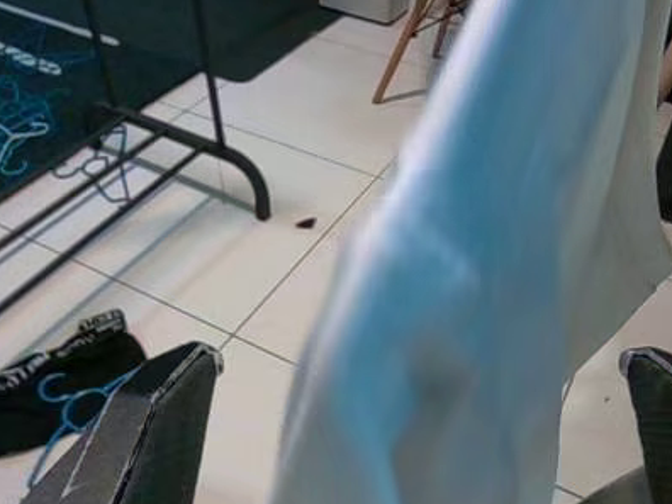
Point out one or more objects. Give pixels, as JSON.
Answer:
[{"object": "shirt", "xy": [457, 297]}]

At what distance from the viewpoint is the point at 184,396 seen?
9.2 cm

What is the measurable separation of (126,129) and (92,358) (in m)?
0.657

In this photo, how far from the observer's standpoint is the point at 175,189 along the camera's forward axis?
1456 millimetres

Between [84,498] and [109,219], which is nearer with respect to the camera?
[84,498]

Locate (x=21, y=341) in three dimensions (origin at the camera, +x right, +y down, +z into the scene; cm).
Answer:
(-51.0, 14.6, 113.1)

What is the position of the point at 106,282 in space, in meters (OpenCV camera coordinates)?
(-0.412, 0.055, 1.251)

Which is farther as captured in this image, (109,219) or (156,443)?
(109,219)

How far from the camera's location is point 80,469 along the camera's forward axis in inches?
2.99

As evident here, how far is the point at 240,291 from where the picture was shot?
124.7 centimetres

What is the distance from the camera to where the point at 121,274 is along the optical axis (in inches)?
49.90

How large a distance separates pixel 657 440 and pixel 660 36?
11.2 cm

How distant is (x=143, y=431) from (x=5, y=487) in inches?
40.00

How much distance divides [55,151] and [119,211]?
0.838 ft

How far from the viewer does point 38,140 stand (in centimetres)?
150.1

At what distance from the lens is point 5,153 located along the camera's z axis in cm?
145.8

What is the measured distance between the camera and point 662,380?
0.312ft
